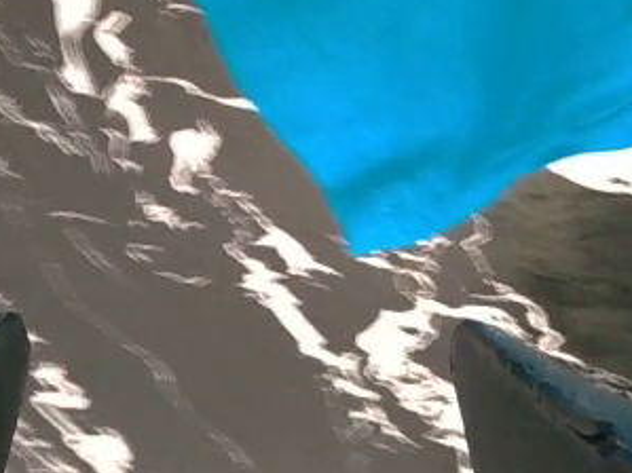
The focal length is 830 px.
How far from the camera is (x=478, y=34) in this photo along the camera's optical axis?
17.3 cm

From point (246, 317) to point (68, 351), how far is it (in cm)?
7.4

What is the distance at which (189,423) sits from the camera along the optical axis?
11.41 inches

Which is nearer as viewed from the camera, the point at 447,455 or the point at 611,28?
the point at 611,28

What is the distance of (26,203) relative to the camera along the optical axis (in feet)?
0.788

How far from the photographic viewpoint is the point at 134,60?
20.0 cm

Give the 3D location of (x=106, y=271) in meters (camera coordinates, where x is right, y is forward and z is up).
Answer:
(-0.065, 0.250, -0.011)

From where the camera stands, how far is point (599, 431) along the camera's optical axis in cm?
9.5

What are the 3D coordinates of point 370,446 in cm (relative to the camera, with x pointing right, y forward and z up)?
(1.7, 27.2, -6.9)

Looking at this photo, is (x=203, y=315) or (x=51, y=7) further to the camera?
(x=203, y=315)

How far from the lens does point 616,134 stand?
0.585 feet

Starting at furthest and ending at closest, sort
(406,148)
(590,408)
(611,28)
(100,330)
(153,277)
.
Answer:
(100,330) > (153,277) > (406,148) > (611,28) > (590,408)

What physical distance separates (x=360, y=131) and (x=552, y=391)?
99 mm

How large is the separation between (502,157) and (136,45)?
90 mm

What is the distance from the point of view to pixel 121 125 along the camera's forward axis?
0.701 feet

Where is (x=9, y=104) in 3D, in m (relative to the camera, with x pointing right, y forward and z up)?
(-0.084, 0.218, 0.036)

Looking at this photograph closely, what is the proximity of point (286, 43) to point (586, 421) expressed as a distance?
0.115 meters

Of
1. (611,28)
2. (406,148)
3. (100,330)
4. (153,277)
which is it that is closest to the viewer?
(611,28)

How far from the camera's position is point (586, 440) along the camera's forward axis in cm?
9.5

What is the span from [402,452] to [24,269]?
13.6 cm

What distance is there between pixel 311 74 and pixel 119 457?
0.629 ft

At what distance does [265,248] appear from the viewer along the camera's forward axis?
0.229 meters
